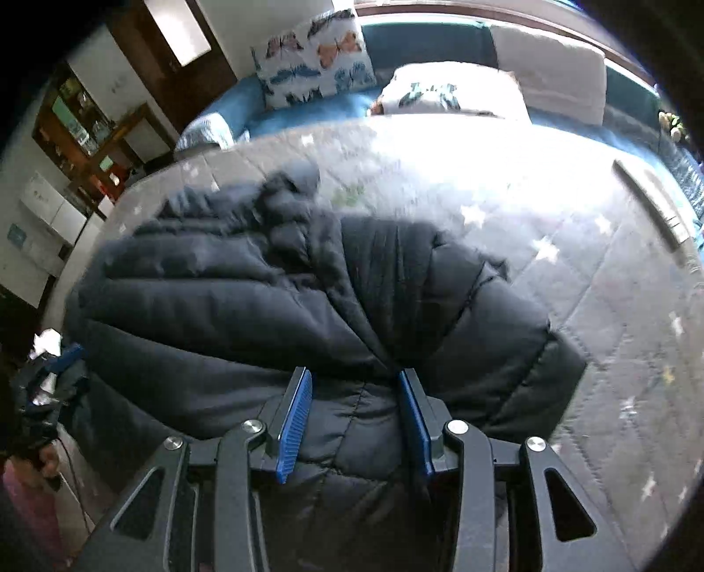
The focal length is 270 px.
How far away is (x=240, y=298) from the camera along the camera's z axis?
141 millimetres

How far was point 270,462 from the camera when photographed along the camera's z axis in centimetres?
6.4

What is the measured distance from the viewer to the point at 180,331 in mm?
138

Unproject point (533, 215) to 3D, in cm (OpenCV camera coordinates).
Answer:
(16.4, -7.8, 19.6)

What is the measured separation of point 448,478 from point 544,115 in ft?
4.485

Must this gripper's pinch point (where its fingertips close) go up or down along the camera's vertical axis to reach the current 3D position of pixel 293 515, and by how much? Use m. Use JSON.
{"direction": "down", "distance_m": 0.065}

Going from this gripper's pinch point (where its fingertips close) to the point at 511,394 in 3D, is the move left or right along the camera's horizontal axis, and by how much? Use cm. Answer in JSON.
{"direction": "right", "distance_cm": 7.1}

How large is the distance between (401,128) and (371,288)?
269mm

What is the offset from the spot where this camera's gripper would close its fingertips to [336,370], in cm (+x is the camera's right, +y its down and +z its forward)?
(-0.9, -0.2, 0.0)

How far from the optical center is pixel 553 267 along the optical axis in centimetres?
16.9

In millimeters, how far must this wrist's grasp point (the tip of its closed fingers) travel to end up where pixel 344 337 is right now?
20

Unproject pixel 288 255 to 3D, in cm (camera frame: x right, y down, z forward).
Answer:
(-3.8, -2.7, 15.5)

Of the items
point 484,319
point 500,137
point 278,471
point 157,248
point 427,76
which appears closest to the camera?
point 278,471

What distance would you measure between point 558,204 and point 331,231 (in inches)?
8.88

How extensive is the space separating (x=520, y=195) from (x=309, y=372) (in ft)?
0.797

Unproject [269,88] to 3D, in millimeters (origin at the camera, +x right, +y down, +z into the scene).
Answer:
(-389, -988, 919)

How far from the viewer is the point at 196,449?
2.63 inches

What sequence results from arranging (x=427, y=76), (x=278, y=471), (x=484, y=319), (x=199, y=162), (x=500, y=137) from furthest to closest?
(x=427, y=76) → (x=199, y=162) → (x=500, y=137) → (x=484, y=319) → (x=278, y=471)

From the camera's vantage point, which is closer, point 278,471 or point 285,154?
point 278,471

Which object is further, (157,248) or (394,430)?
(157,248)

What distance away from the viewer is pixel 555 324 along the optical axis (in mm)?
151

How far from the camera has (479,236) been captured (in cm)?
19.8

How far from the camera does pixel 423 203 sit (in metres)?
0.223

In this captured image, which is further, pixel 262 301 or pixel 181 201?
pixel 181 201

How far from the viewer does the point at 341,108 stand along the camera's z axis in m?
0.863

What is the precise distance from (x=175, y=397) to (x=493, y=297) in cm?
17.2

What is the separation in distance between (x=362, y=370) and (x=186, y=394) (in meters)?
0.098
